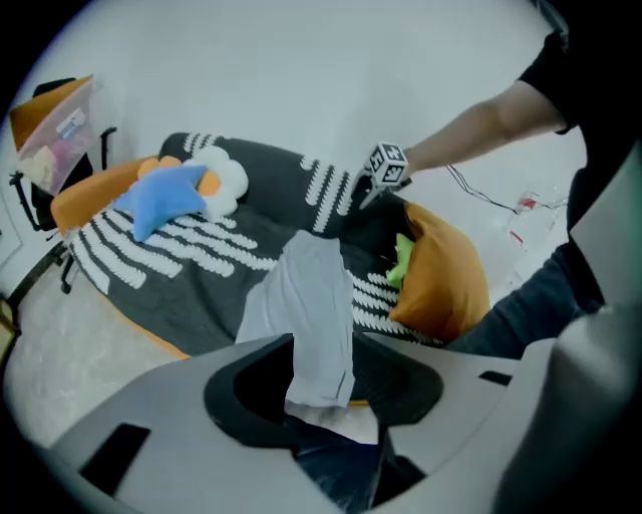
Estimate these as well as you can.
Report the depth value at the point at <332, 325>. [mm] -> 334 mm
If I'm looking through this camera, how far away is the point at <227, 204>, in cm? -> 51.8 cm
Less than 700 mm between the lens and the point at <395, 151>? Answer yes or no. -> Yes
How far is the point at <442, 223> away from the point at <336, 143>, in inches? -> 21.0 in
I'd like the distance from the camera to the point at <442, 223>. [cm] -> 46.8 cm
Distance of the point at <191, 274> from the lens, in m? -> 0.298 m
